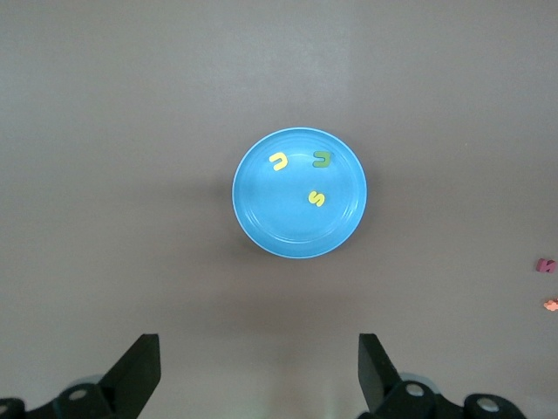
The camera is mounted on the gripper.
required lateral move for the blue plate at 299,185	right
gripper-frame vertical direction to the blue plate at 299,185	up
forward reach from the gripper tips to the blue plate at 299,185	356 millimeters
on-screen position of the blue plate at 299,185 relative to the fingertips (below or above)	above
